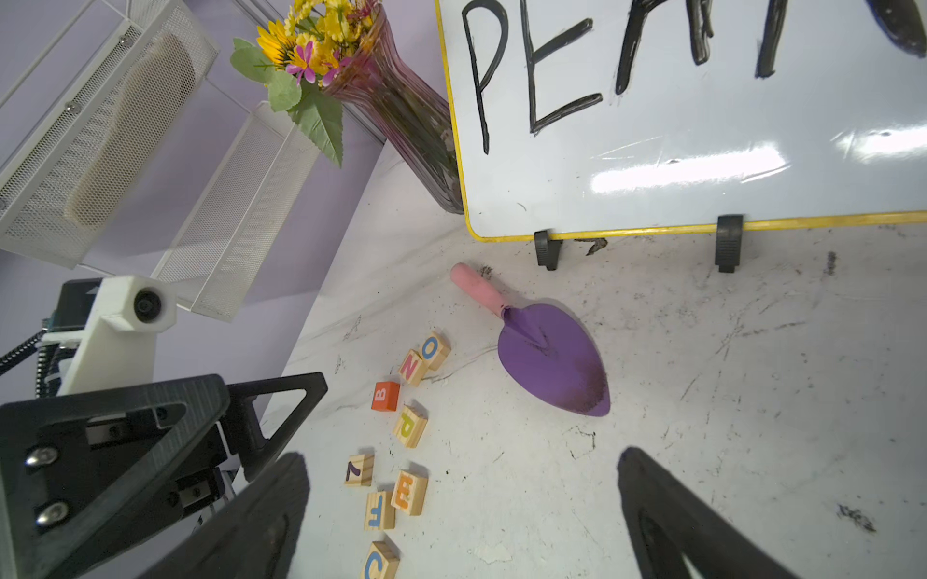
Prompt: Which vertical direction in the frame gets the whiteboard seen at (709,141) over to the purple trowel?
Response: Down

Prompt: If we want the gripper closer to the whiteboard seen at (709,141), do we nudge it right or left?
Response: Right

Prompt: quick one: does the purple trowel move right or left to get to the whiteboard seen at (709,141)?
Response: Right

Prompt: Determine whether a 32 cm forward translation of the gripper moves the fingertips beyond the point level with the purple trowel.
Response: Yes

